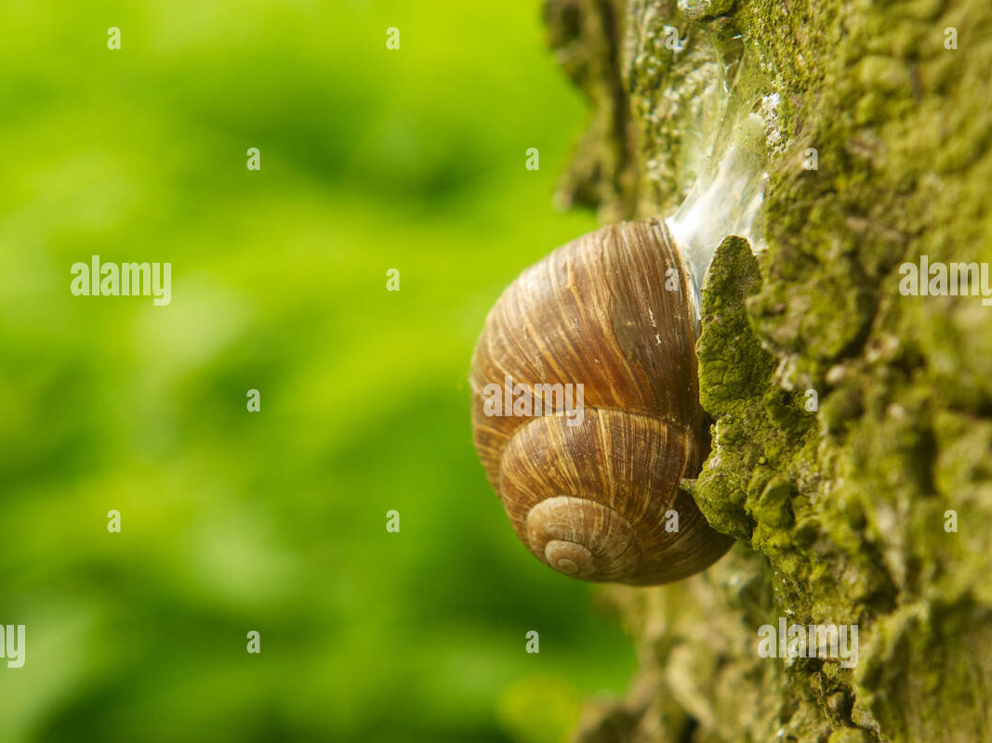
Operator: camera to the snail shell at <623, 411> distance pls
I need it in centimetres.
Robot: 13.9 cm
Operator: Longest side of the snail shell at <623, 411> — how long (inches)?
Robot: 1.5 in
